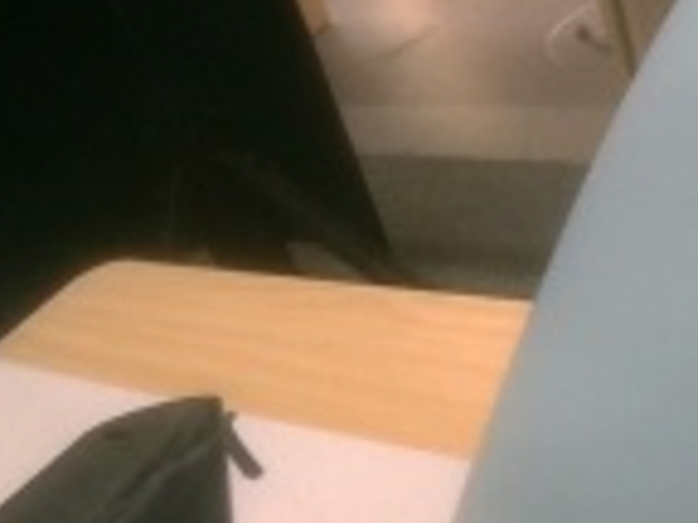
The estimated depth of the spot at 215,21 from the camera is 1.389 meters.
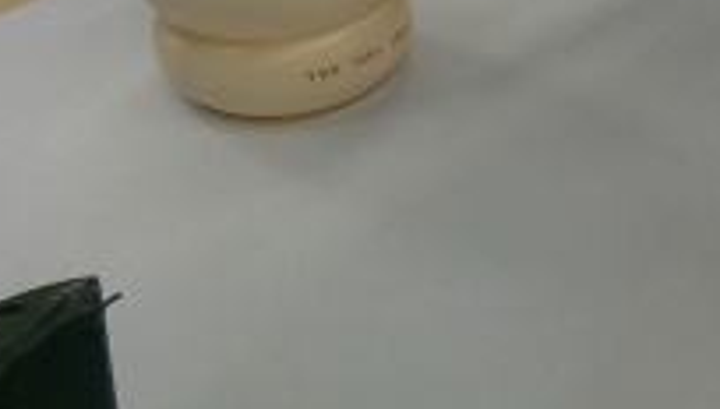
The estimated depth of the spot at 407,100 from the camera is 0.304 meters.
